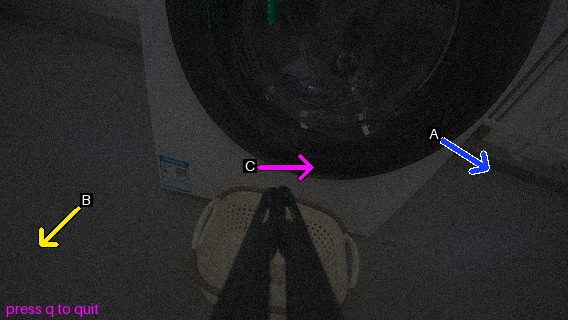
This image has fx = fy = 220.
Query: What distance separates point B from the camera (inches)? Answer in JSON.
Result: {"estimate_in": 14.7}
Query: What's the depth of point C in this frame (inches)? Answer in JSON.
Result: {"estimate_in": 15.4}
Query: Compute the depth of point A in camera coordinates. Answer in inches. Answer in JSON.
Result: {"estimate_in": 46.2}
